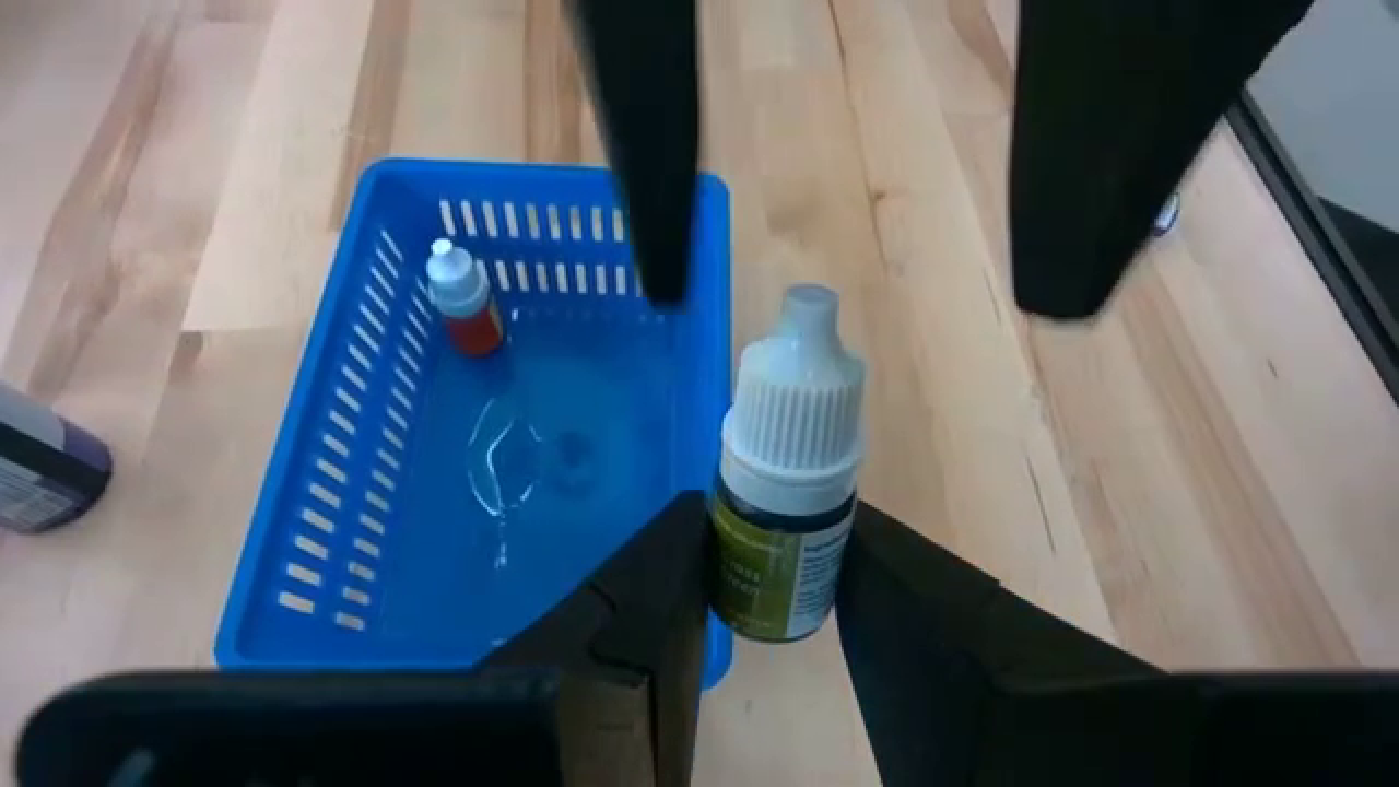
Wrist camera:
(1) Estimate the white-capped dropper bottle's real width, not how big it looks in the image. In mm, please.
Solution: about 16 millimeters
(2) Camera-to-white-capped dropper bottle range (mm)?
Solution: about 82 millimeters
